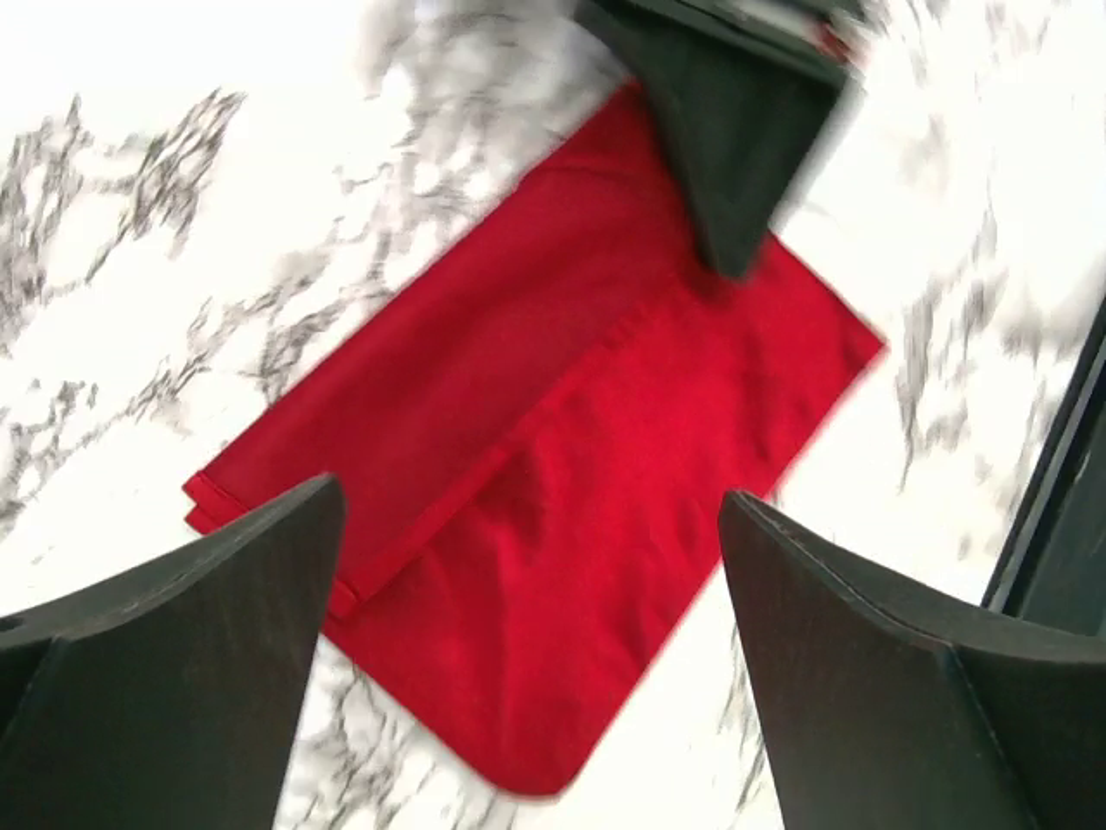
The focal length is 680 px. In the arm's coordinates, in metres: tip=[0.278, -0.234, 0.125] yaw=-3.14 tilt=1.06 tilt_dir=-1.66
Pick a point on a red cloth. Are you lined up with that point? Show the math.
Red cloth: at (536, 427)
Where the gripper would land if lowered vertically: (494, 524)
Gap right in the picture ≈ 0.015 m
Gap up in the picture ≈ 0.036 m
Picture right, in the arm's axes = (cos(yaw), sin(yaw)) = (cos(-3.14), sin(-3.14)) = (-1.000, -0.002)
Picture up, in the arm's axes = (-sin(yaw), cos(yaw)) = (0.002, -1.000)
Move = gap right · picture right + gap up · picture up = 0.015 · (-1.000, -0.002) + 0.036 · (0.002, -1.000) = (-0.015, -0.036) m
Goal = tip + move = (0.278, -0.234) + (-0.015, -0.036) = (0.263, -0.270) m
Length of the move = √((-0.015)² + (-0.036)²) = 0.039 m
Lined up (within 0.02 m)? 0.039 ≥ 0.02, so no
